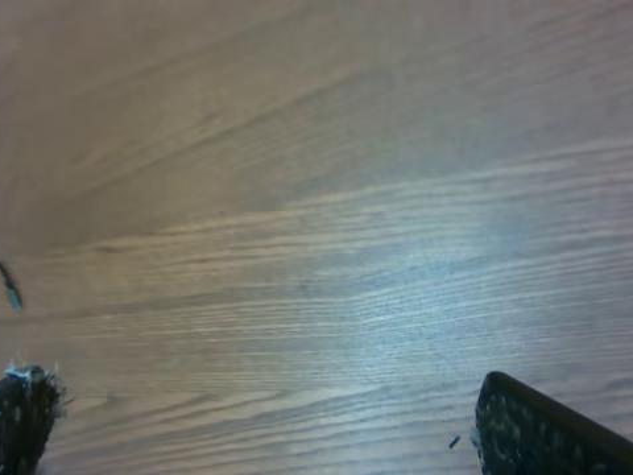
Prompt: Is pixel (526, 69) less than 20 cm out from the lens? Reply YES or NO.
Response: NO.

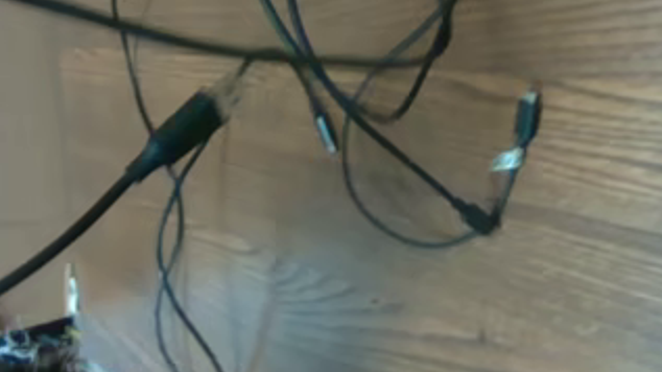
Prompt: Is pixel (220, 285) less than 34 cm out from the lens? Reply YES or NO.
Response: NO.

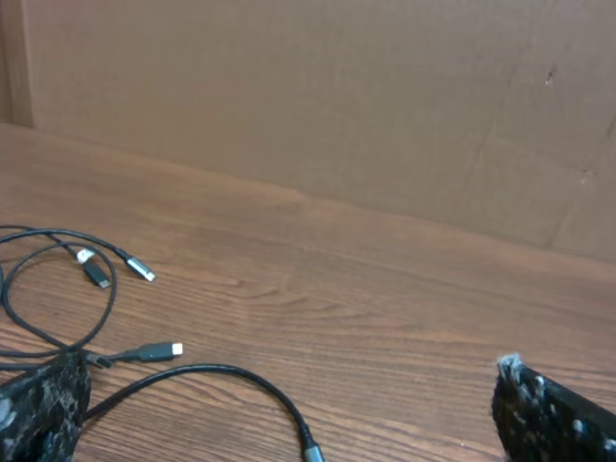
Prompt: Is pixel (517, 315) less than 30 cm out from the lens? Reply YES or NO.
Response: NO.

